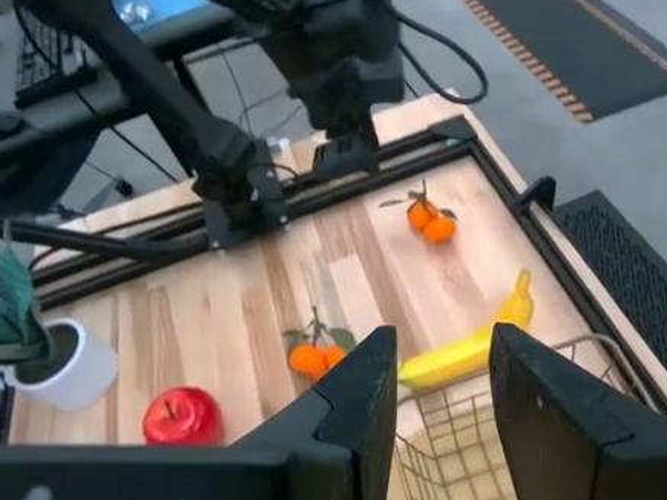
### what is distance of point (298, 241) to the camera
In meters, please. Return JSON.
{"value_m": 0.758}

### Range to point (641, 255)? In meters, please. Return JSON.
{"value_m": 0.915}

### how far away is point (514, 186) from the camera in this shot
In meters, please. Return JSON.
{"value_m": 0.712}

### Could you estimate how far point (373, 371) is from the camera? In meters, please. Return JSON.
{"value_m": 0.079}

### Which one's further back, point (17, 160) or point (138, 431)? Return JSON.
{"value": "point (17, 160)"}

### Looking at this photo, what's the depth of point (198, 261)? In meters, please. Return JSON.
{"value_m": 0.784}

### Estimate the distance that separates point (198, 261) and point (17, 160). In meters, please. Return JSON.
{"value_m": 0.506}

